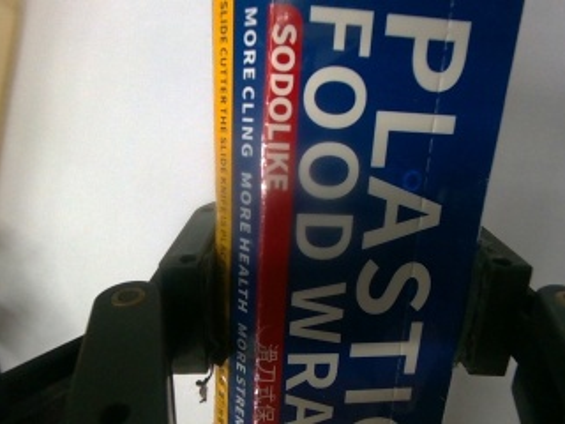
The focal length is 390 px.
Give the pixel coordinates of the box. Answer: (373, 177)
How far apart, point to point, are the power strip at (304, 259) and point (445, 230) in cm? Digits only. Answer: not in this picture
